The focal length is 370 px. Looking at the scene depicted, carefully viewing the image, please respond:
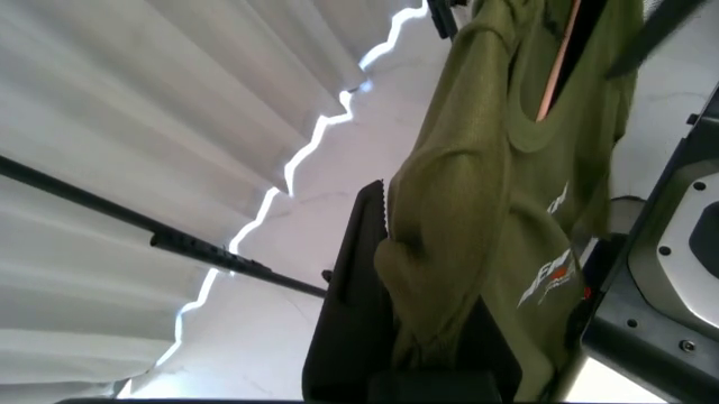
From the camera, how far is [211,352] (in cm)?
142.3

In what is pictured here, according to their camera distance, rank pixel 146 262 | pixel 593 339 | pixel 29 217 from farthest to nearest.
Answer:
pixel 146 262 → pixel 29 217 → pixel 593 339

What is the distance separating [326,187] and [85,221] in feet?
2.657

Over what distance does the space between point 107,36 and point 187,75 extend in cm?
22.7

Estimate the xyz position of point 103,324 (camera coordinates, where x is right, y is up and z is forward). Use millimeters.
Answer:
(-917, -445, 1314)

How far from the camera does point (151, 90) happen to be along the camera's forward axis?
1108 millimetres

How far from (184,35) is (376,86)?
2.516 ft

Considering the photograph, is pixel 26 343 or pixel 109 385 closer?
pixel 26 343

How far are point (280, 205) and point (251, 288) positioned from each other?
1.178ft

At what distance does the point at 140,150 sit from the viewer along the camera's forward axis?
1169 millimetres

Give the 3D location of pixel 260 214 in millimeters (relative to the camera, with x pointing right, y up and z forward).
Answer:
(-420, -55, 1591)

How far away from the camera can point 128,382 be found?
1539mm

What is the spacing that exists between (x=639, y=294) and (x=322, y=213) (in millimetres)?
1204

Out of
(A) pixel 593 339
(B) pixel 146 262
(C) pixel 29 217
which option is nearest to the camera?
(A) pixel 593 339

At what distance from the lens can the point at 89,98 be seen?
101.5 cm

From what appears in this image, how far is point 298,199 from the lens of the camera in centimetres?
152.7

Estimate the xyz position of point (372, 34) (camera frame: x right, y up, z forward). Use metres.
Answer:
(0.065, 0.719, 1.564)

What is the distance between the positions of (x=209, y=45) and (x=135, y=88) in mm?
259

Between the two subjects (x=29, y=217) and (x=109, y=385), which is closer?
(x=29, y=217)

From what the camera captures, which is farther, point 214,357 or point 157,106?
point 214,357

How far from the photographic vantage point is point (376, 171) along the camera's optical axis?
1388 millimetres

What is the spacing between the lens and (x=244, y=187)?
1499 mm

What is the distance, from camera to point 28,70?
0.910 metres
